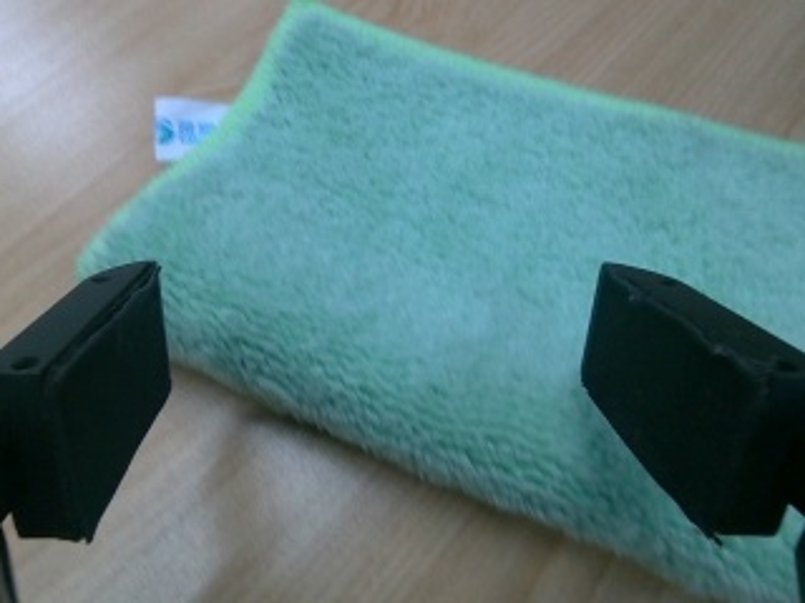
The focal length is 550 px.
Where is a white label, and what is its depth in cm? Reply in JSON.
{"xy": [187, 119], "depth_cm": 17.9}
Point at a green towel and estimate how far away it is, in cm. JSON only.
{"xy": [381, 232], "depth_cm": 14.7}
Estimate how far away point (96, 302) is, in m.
0.08
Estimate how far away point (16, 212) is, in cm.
16.4
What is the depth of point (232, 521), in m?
0.12
